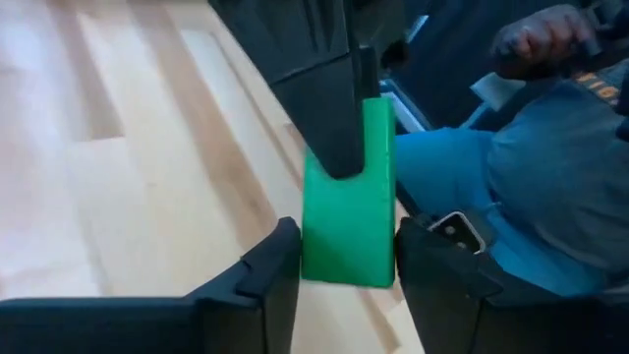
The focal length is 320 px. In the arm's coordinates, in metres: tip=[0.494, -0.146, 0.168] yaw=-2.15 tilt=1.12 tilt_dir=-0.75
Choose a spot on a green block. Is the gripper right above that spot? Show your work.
Green block: pixel (346, 258)
Spot straight below the gripper: (346, 235)
Gap right in the picture ~ -0.003 m
Gap up in the picture ~ -0.012 m
Picture right, in the arm's axes = (cos(yaw), sin(yaw)) = (cos(-2.15), sin(-2.15)) = (-0.547, -0.837)
Picture up, in the arm's axes = (-sin(yaw), cos(yaw)) = (0.837, -0.547)
Move = gap right * picture right + gap up * picture up = -0.003 * (-0.547, -0.837) + (-0.012) * (0.837, -0.547) = (-0.008, 0.009) m
Target = tip + move = (0.494, -0.146) + (-0.008, 0.009) = (0.486, -0.137) m
Length of the move = sqrt((-0.008)**2 + 0.009**2) = 0.012 m
Lined up (within 0.02 m)? 0.012 < 0.02, so yes
